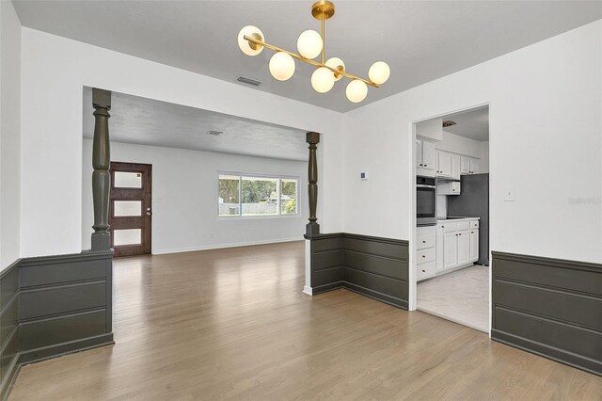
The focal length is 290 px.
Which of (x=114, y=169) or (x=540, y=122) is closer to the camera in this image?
(x=540, y=122)

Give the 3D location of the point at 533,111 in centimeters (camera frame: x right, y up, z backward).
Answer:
(201, 77, -254)

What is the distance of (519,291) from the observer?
2.60 metres

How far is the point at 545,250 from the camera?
8.11 feet

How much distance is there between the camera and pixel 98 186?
2645mm

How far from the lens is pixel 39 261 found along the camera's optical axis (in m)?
2.37

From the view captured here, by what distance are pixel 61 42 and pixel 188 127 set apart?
2.72 meters

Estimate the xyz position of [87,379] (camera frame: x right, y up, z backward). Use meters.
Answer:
(-1.54, -1.29, -2.11)

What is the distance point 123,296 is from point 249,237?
461 centimetres

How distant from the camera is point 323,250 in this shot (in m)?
4.18

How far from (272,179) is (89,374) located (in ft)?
23.4

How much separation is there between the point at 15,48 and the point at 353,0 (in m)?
2.47

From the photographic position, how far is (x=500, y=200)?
275 centimetres

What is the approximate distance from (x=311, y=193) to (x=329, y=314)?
167 cm

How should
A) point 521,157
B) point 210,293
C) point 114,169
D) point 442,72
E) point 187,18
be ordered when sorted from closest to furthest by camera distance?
point 187,18, point 521,157, point 442,72, point 210,293, point 114,169

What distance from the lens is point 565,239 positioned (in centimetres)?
236

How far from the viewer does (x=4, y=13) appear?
190 cm

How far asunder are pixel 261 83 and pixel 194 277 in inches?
132

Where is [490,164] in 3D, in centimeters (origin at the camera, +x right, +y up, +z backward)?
(183, 35, -284)

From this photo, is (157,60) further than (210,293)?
No

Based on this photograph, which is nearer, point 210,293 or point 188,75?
point 188,75

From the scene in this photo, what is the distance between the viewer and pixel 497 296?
9.00 ft

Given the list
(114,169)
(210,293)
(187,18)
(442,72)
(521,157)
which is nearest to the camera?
(187,18)
